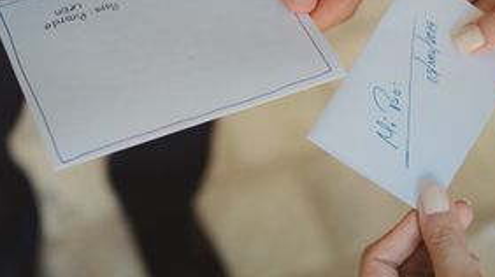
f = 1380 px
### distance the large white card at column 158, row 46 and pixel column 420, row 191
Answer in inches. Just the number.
6.9

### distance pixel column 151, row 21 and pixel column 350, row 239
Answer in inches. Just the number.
21.9

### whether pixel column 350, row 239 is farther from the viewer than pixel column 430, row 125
Yes

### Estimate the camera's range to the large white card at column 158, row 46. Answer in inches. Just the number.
31.8

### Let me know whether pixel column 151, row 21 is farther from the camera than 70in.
No

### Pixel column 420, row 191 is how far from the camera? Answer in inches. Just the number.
31.7

